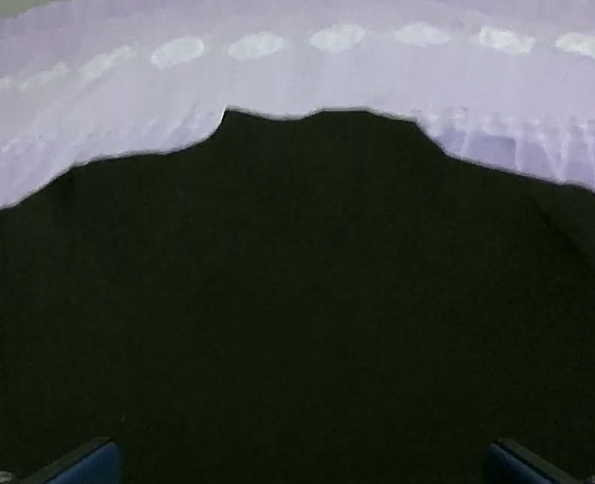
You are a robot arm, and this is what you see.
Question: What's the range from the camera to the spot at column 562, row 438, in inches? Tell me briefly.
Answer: 7.7in.

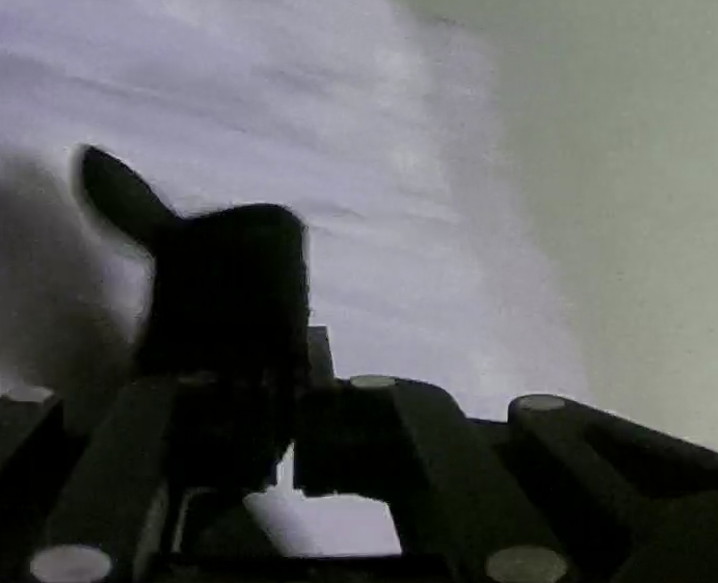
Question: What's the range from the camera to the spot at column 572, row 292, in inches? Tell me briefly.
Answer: 58.6in.

